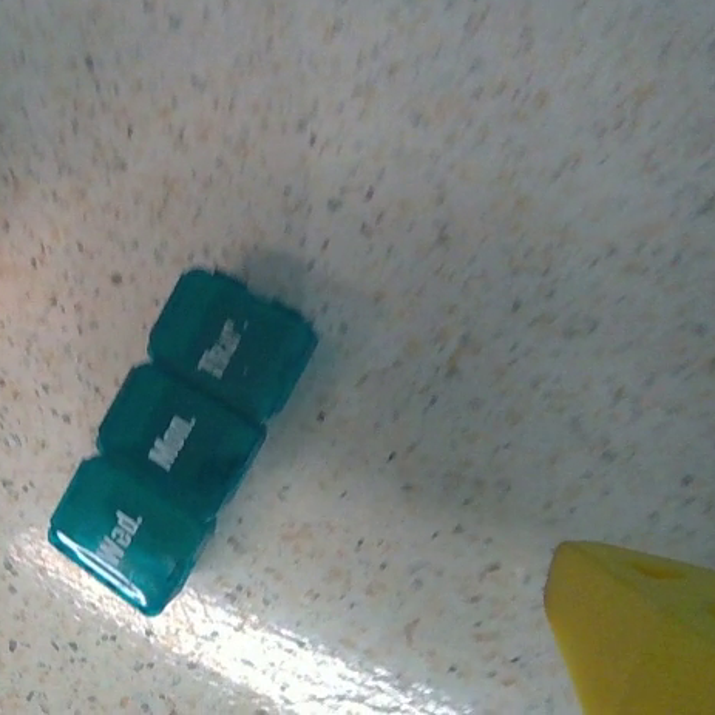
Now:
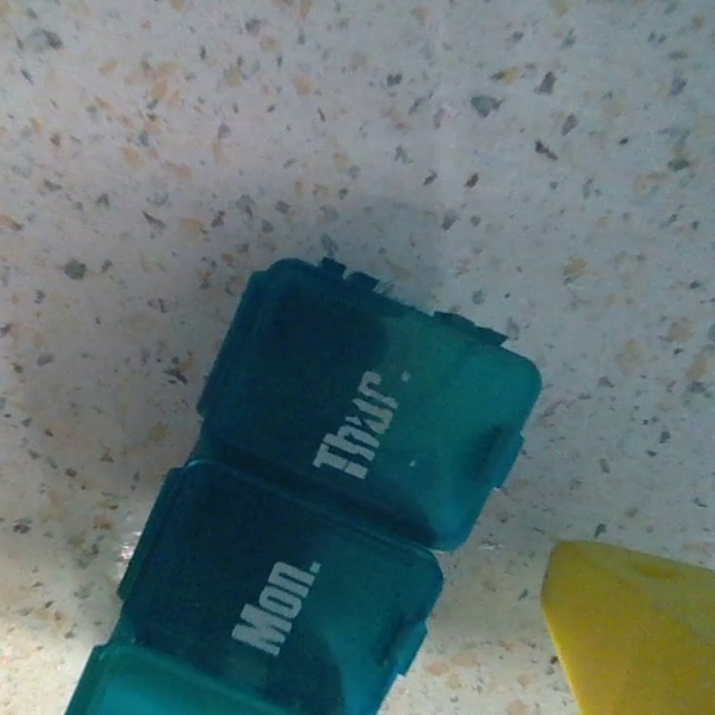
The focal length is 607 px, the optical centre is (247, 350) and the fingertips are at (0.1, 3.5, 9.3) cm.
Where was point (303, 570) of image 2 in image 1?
[187, 421]
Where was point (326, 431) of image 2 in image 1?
[205, 349]
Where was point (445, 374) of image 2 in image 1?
[266, 324]
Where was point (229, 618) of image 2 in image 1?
[148, 445]
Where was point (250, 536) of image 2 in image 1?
[163, 409]
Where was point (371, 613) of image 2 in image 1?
[221, 459]
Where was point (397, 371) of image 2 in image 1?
[242, 320]
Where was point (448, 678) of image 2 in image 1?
[294, 545]
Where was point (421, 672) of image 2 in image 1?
[278, 539]
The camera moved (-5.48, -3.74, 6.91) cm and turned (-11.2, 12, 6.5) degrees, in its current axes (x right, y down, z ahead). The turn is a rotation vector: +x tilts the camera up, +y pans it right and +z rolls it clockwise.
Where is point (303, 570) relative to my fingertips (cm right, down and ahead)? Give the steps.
In image 1: (187, 421)
Lens distortion: small
With the camera's turn undone = (187, 421) rotated by (11.2, -12, -6.5) degrees = (56, 316)
Disparity in y = 316 - 570 = -254 px
Pixels from centre = 316 - 350 = -34 px
Depth = (focal length * move down - pixels from centre * move ahead) / disparity = (607 * (-3.74) - (-34) * 6.91) / (-254) = (-2270.18 - (-234.94)) / (-254) = -2035.24 / (-254) = 8.0 cm
Right of the camera = (x - centre x) * depth / focal length = (303 - 247) * 8.0 / 607 = 0.7 cm
Down from the camera = (y - centre y) * depth / focal length = (570 - 350) * 8.0 / 607 = 2.9 cm
From the fingertips = (right, down, depth) - fingertips = (0.7, 2.9, 8.0) - (0.1, 3.5, 9.3) = (0.6, -0.6, -1.3) cm
Between the fingers? maybe
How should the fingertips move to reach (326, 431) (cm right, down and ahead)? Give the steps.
In image 1: (205, 349)
Lens distortion: small
With the camera's turn undone = (205, 349) rotated by (11.2, -12, -6.5) degrees = (64, 239)
Disparity in x = 64 - 326 = -262 px
Pixels from centre = 64 - 247 = -183 px
Depth = (focal length * move right - pixels from centre * move ahead) / disparity = (607 * (-5.48) - (-183) * 6.91) / (-262) = (-3326.36 - (-1264.53)) / (-262) = -2061.83 / (-262) = 7.9 cm
Right of the camera = (x - centre x) * depth / focal length = (326 - 247) * 7.9 / 607 = 1.0 cm
Down from the camera = (y - centre y) * depth / focal length = (431 - 350) * 7.9 / 607 = 1.1 cm
From the fingertips = (right, down, depth) - fingertips = (1.0, 1.1, 7.9) - (0.1, 3.5, 9.3) = (0.9, -2.4, -1.4) cm
Between the fingers? no
